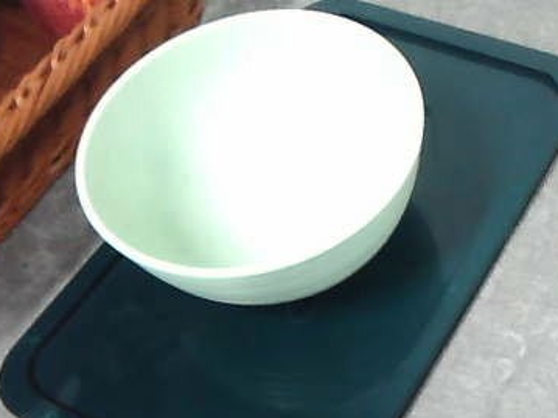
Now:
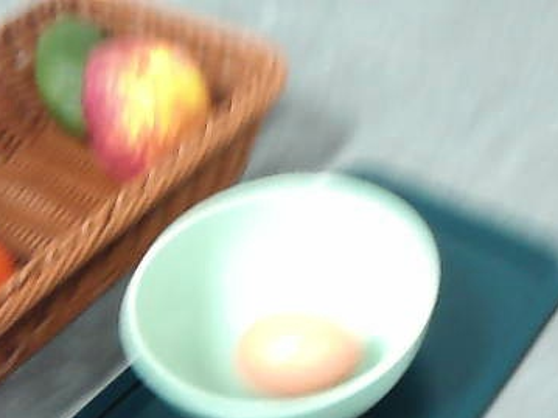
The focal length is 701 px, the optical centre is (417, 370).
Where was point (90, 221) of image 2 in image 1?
[25, 87]
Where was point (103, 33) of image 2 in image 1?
out of view
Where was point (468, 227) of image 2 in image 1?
[462, 47]
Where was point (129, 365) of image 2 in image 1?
[102, 243]
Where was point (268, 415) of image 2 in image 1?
[249, 276]
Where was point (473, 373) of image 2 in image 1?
[480, 213]
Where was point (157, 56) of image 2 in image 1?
out of view
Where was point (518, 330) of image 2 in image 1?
[528, 158]
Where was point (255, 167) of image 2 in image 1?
[212, 6]
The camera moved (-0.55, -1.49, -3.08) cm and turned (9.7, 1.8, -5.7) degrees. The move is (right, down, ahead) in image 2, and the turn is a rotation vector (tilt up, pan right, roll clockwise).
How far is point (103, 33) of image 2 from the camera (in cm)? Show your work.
Match in image 1: out of view, so can't triangulate
Estimated depth: about 43.2 cm
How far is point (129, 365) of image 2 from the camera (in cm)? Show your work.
Match in image 1: (102, 243)
Lens distortion: small
Corrected for the turn = (102, 243) rotated by (-9.7, -1.8, 5.7) degrees = (90, 331)
Shift in x = 90 - 129 = -39 px
Pixels from centre = 90 - 417 = -327 px
Depth = (focal length * move right - pixels from centre * move ahead) / shift = (701 * (-0.55) - (-327) * (-3.08)) / (-39) = (-385.55 - 1007.16) / (-39) = -1392.71 / (-39) = 35.7 cm
